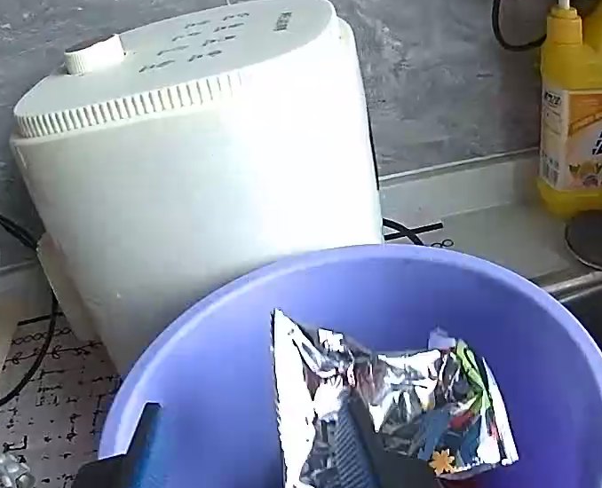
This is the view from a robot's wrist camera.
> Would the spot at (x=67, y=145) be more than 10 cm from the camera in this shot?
Yes
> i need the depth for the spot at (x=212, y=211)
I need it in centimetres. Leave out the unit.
26.0
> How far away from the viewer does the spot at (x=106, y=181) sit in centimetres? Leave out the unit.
25.1
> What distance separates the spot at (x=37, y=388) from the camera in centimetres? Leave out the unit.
44.8
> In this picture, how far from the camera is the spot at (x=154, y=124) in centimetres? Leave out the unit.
23.3
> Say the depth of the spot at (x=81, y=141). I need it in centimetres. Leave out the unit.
23.9
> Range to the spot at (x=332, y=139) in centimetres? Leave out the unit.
26.5
